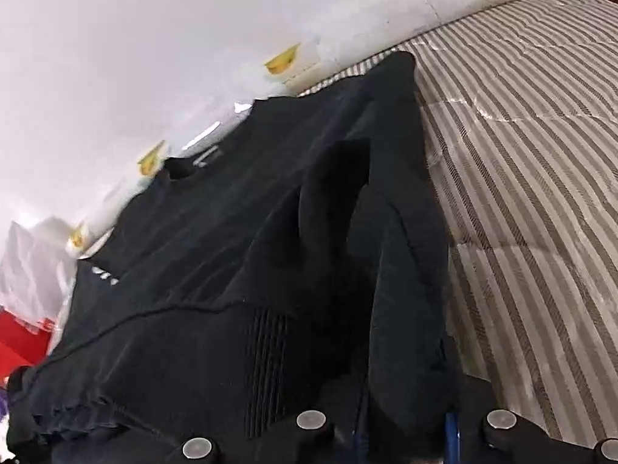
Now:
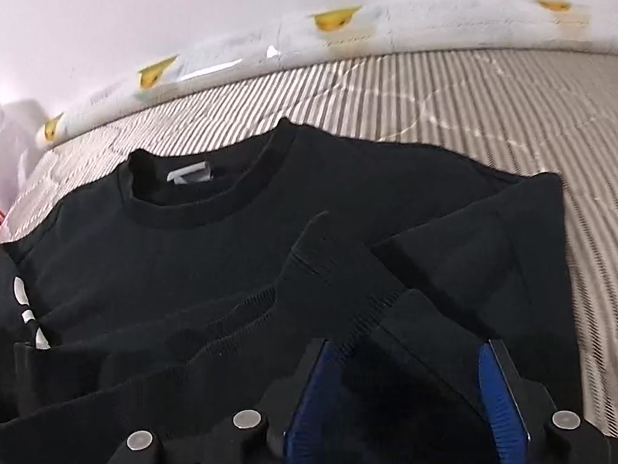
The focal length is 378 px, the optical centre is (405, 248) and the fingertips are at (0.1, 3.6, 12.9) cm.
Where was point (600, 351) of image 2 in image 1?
[562, 248]
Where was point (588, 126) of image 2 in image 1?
[522, 60]
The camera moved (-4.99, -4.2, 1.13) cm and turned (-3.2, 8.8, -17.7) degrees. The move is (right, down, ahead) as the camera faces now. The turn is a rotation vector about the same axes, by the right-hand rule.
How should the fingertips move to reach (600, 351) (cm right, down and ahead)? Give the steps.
Same point in image 1: (562, 248)
Lens distortion: too large to triangulate
Depth by eye ≈ 16.7 cm
Right of the camera ≈ 9.8 cm
Down from the camera ≈ 5.2 cm
From the fingertips = (right, down, depth) - fingertips = (9.8, 5.2, 16.7) - (0.1, 3.6, 12.9) = (9.7, 1.6, 3.8) cm
Between the fingers? no
